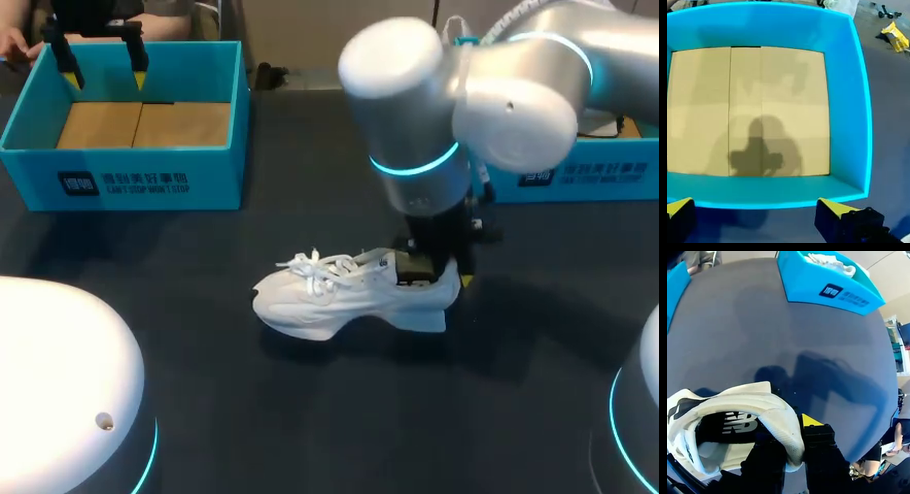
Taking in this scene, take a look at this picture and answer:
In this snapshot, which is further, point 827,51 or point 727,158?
point 827,51

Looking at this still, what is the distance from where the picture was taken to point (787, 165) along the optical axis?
0.34 metres

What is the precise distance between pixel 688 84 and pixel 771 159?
0.24m

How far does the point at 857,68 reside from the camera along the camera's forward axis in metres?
0.25

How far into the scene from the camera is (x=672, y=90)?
303 mm

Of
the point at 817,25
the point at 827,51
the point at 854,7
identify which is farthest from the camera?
the point at 854,7

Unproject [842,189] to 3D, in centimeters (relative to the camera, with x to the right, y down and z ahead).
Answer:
(8.9, 10.4, 24.7)

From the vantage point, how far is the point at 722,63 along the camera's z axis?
0.33 m

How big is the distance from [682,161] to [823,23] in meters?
0.39

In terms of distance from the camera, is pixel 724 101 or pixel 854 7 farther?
pixel 854 7

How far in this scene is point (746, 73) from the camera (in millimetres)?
339

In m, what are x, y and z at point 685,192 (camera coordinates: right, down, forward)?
(-0.145, 0.102, 0.197)

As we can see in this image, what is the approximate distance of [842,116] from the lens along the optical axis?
312 millimetres

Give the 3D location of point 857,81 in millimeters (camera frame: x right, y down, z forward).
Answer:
(113, -65, 255)

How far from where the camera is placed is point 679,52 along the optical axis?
31.2 cm

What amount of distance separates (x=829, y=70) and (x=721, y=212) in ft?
1.27

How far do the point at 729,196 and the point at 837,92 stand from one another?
0.27 meters

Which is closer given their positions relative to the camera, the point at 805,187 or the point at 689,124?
the point at 805,187

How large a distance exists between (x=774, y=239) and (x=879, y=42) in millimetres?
626

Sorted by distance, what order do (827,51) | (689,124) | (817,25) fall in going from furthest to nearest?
(827,51)
(689,124)
(817,25)

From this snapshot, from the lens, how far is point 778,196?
0.23 meters

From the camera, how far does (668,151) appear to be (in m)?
0.29

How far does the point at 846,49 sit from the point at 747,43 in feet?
0.66
